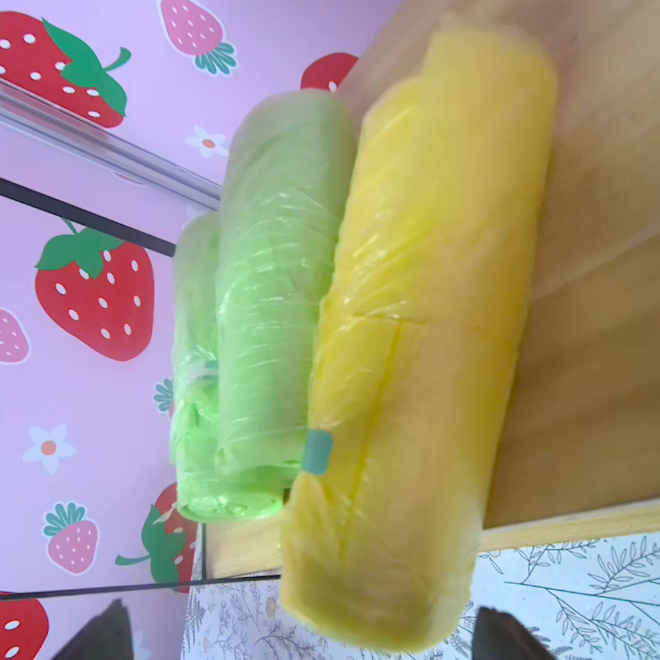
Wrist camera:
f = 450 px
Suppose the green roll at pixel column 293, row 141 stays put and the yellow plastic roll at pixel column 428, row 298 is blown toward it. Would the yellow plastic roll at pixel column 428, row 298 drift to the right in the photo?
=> No.
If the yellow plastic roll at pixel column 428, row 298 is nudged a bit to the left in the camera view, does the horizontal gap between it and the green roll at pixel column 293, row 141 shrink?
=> Yes.
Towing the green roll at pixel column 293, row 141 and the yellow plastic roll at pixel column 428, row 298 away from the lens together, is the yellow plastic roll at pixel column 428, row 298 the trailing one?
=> Yes.
